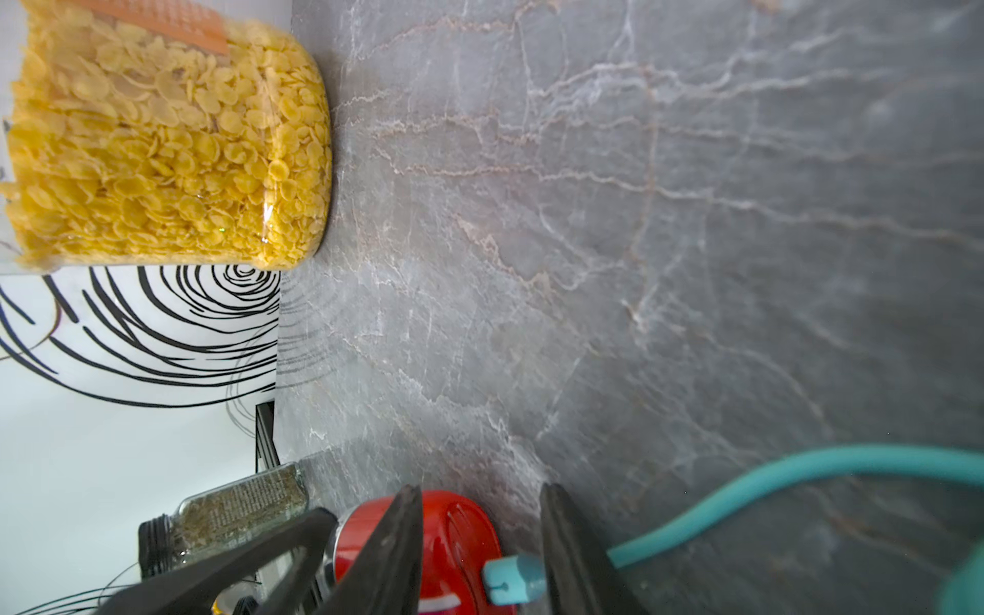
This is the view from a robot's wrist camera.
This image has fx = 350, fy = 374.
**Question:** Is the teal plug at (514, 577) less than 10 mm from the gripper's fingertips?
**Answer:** Nope.

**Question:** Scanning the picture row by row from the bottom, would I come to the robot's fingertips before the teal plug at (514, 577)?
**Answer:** Nope.

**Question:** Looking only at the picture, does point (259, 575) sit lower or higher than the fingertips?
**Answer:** Lower.

